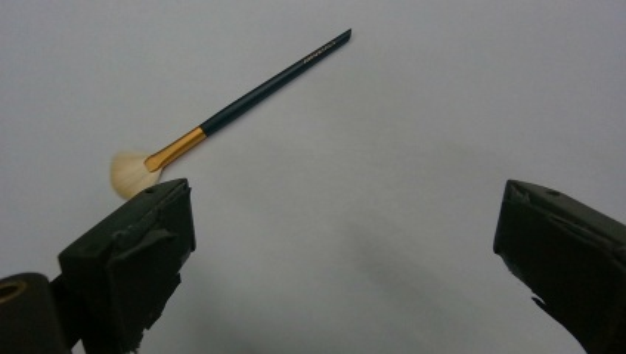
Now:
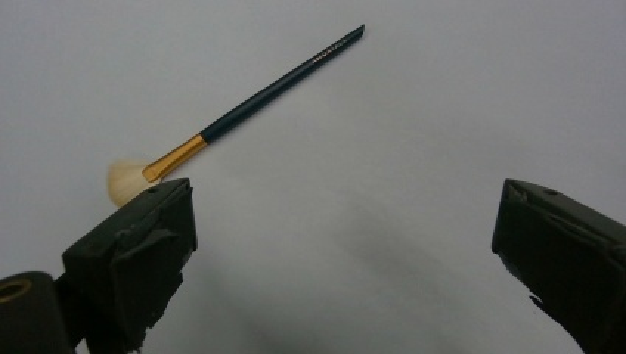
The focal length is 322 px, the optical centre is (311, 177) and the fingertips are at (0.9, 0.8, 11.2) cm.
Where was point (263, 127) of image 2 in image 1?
[259, 121]
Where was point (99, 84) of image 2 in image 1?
[104, 85]
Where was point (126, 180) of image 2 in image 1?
[128, 170]
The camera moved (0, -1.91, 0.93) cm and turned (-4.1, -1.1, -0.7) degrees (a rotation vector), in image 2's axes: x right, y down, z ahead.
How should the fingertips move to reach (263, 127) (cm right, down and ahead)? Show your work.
Same point in image 1: (259, 121)
Lens distortion: small
Without the rotation = (259, 121) rotated by (4.1, 1.1, 0.7) degrees = (265, 97)
Disparity in y = 97 − 127 = -30 px
Pixels from centre = 97 − 177 = -80 px
Depth = (focal length × move down − pixels from centre × move ahead) / disparity = (322 × (-1.91) − (-80) × 0.93) / (-30) = (-615.02 − (-74.4)) / (-30) = -540.62 / (-30) = 18.0 cm
Right of the camera = (x − centre x) × depth / focal length = (263 − 311) × 18.0 / 322 = -2.7 cm
Down from the camera = (y − centre y) × depth / focal length = (127 − 177) × 18.0 / 322 = -2.8 cm
From the fingertips = (right, down, depth) − fingertips = (-2.7, -2.8, 18.0) − (0.9, 0.8, 11.2) = (-3.6, -3.6, 6.8) cm
Between the fingers? no
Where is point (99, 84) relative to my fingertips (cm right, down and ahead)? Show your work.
Same point in image 1: (104, 85)
Lens distortion: small
Without the rotation = (104, 85) rotated by (4.1, 1.1, 0.7) degrees = (109, 58)
Disparity in y = 58 − 84 = -26 px
Pixels from centre = 58 − 177 = -119 px
Depth = (focal length × move down − pixels from centre × move ahead) / disparity = (322 × (-1.91) − (-119) × 0.93) / (-26) = (-615.02 − (-110.67)) / (-26) = -504.35 / (-26) = 19.4 cm
Right of the camera ≈ -12.9 cm
Down from the camera ≈ -5.7 cm
From the fingertips = (right, down, depth) − fingertips = (-12.9, -5.7, 19.4) − (0.9, 0.8, 11.2) = (-13.8, -6.5, 8.2) cm
Between the fingers? no
